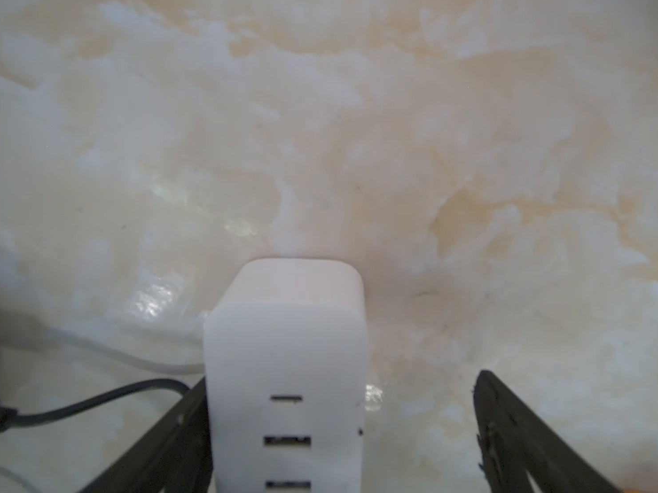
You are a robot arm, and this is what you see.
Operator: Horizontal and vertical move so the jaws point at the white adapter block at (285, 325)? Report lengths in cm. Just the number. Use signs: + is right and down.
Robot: [-1.5, -3.8]
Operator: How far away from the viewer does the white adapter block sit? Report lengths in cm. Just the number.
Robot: 6.7
